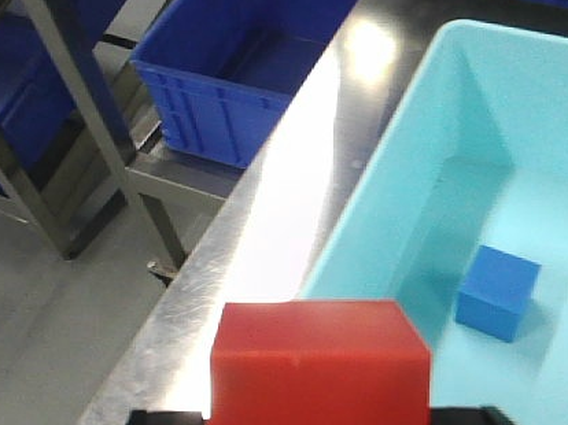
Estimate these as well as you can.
<question>Distance between the blue cube at pixel x=500, y=292 and the steel posts please</question>
<answer>About 70.0 centimetres.</answer>
<question>need width of the blue cube at pixel x=500, y=292</question>
<answer>About 3.5 centimetres across.</answer>
<question>Which of the blue cube at pixel x=500, y=292 and the red cube at pixel x=318, y=424 is the camera farther from?</question>
<answer>The blue cube is further.</answer>
<question>Compare the table with the steel posts: which one is closer to the camera?</question>
<answer>The table sits closer.</answer>
<question>How far back from the lens is the pale tub?</question>
<answer>That's 39.9 centimetres.</answer>
